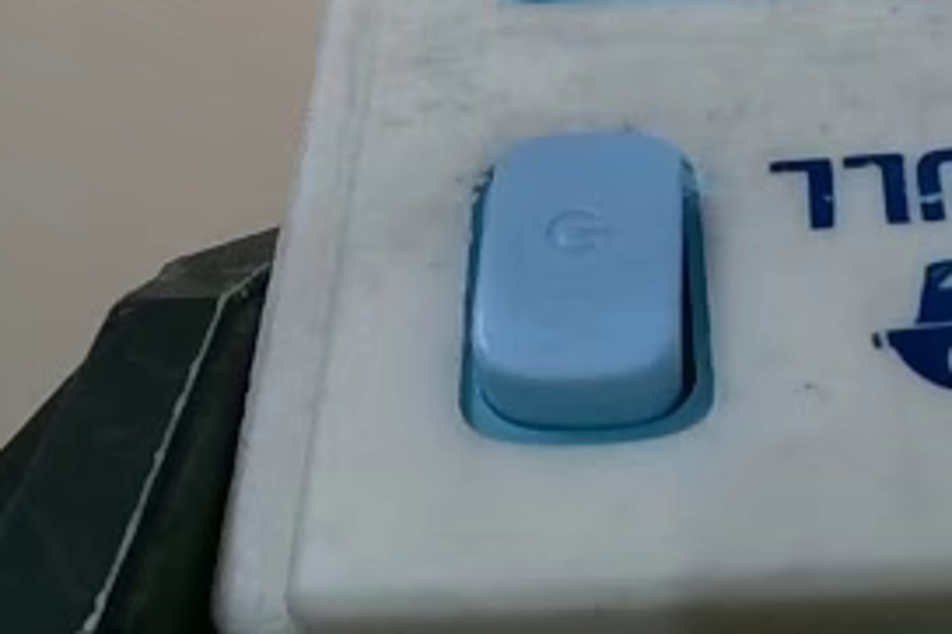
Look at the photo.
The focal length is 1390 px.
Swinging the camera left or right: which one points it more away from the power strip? left
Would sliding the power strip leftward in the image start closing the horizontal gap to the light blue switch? yes
